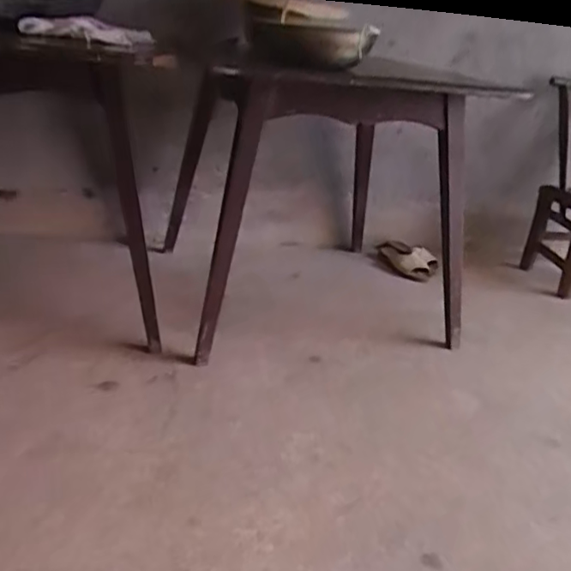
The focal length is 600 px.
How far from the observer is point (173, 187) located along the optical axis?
6.756 feet

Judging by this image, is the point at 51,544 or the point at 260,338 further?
the point at 260,338

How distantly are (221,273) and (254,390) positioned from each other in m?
0.26

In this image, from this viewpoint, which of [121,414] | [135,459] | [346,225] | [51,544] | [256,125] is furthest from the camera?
[346,225]

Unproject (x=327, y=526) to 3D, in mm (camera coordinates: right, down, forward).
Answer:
(68, 388, 970)

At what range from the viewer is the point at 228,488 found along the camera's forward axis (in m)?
1.01

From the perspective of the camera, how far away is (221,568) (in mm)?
872

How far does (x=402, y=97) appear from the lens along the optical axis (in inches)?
51.79

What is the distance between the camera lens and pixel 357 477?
3.558ft

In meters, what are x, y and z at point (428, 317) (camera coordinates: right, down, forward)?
(0.398, 0.090, 1.681)

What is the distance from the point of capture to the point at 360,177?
6.964 ft

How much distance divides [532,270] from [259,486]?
1.60 metres

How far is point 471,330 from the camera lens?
63.22 inches

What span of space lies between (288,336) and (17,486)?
0.74 metres

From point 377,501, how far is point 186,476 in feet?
1.08

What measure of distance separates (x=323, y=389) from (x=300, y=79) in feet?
2.13

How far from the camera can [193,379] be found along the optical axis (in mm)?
1294

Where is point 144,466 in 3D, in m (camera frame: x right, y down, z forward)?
(-0.239, 0.307, 1.021)

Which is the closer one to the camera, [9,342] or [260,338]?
[9,342]

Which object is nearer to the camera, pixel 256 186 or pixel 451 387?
pixel 451 387

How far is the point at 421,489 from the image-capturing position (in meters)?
1.08

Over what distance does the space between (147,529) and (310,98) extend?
2.791 ft

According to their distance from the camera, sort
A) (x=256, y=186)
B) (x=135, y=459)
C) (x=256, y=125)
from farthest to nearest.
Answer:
(x=256, y=186)
(x=256, y=125)
(x=135, y=459)
